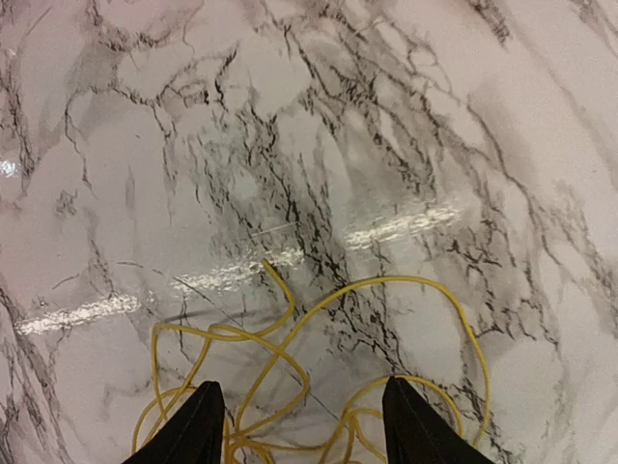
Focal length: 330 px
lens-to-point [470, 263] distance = 12.6 cm
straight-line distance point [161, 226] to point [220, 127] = 5.0 cm
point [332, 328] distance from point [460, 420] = 7.6 cm
